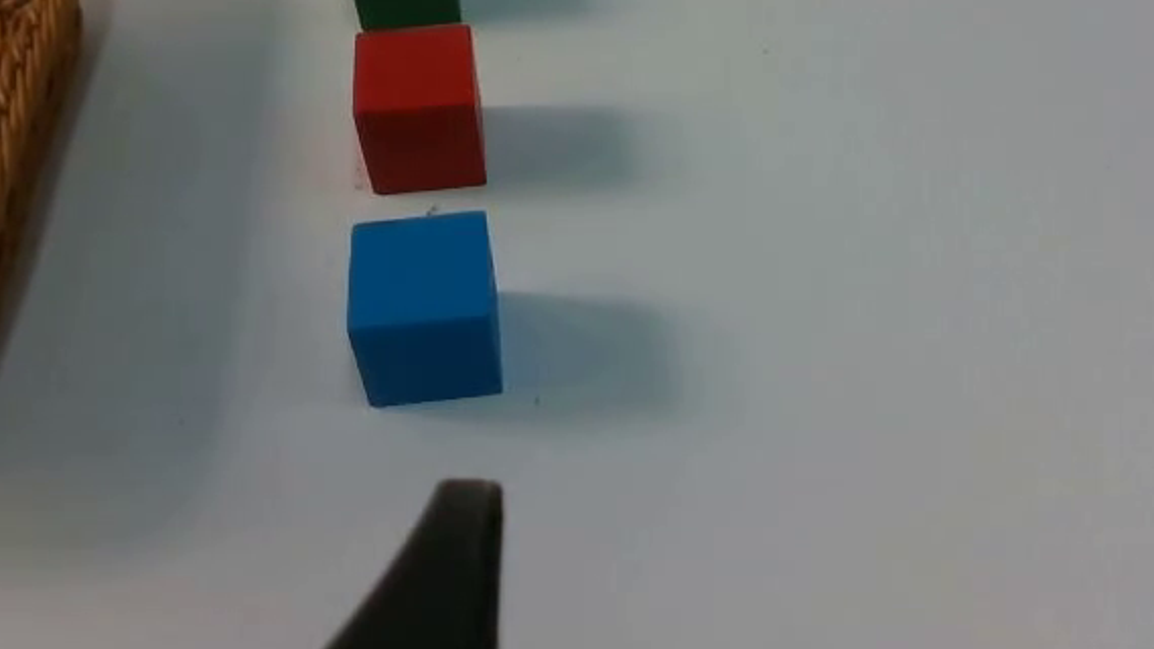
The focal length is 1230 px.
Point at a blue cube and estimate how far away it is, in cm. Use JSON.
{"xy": [424, 309], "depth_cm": 41.3}
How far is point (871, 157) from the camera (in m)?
0.512
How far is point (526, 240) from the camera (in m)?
0.495
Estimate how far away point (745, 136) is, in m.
0.523
